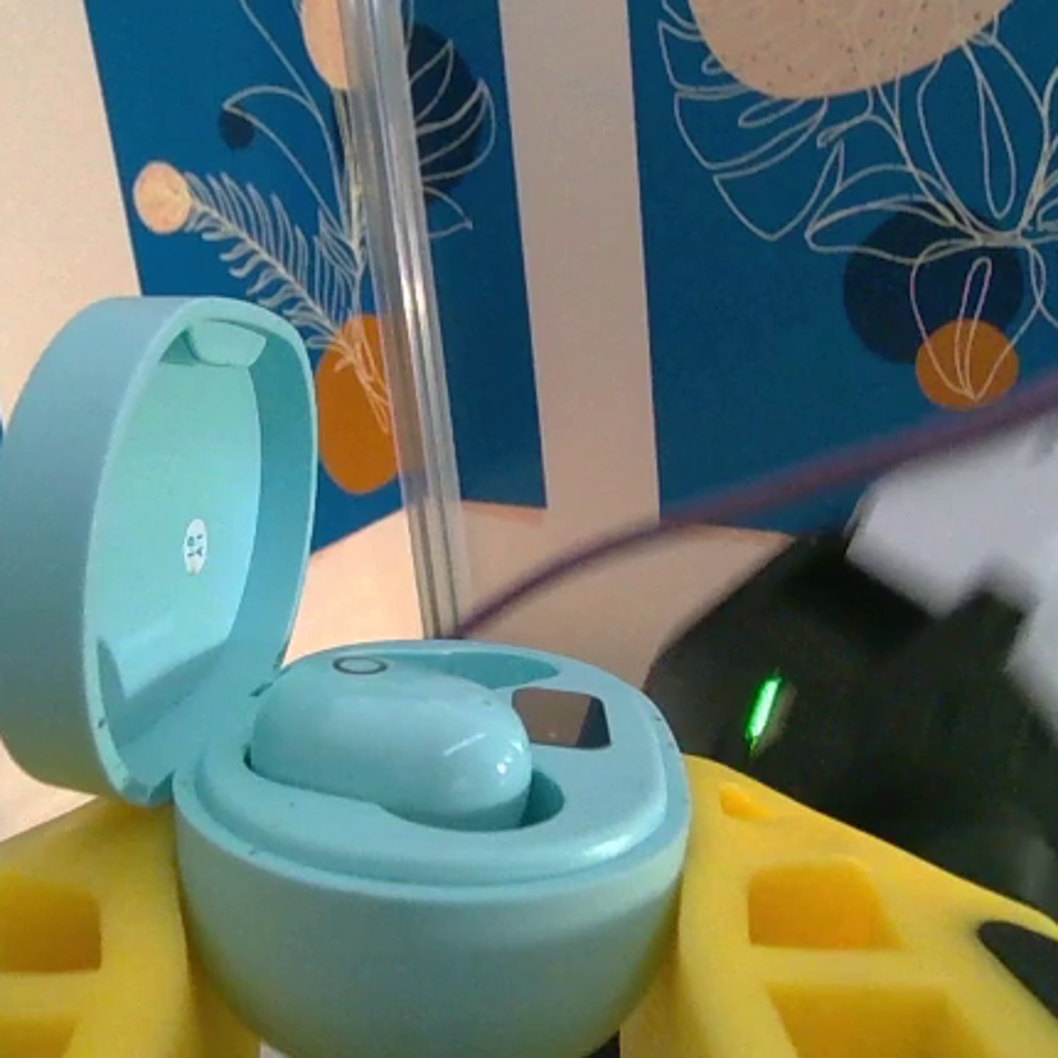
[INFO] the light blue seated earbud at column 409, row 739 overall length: 21 millimeters
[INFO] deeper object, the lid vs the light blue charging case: the lid
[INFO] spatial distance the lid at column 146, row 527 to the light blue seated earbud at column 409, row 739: 32 millimeters
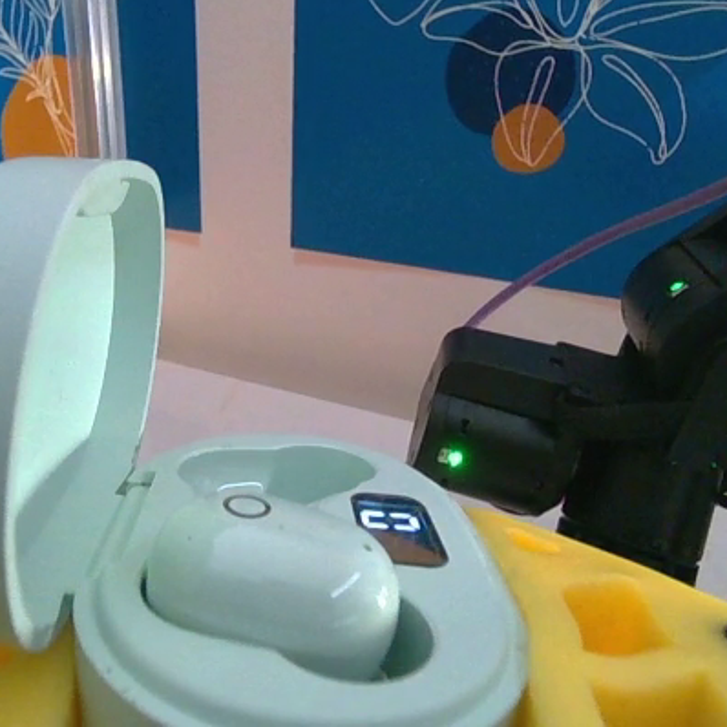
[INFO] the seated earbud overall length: 23 millimeters
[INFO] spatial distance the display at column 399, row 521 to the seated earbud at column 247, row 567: 23 millimeters
